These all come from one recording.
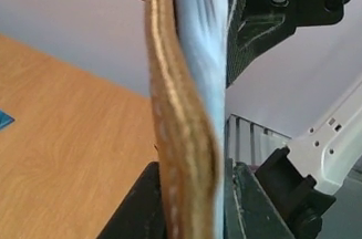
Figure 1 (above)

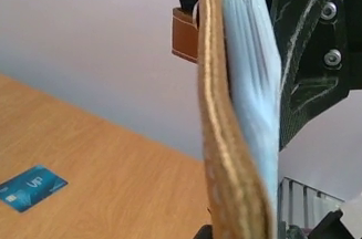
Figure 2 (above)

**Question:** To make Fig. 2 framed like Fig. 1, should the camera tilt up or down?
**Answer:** down

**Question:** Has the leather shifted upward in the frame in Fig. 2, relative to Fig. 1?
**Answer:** no

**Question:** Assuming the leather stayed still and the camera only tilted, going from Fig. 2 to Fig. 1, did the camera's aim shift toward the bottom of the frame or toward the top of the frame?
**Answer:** toward the bottom of the frame

